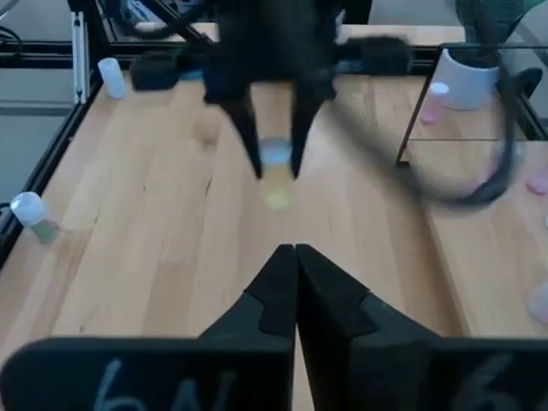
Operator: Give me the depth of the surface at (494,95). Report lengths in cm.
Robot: 63.6 cm
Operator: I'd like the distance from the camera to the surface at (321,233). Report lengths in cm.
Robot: 46.9 cm
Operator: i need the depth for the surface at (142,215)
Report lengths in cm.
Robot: 48.1 cm
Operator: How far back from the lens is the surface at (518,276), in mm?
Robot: 383 mm
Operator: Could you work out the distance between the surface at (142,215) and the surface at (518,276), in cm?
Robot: 43.9 cm
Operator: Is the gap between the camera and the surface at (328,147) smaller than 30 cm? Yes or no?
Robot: no
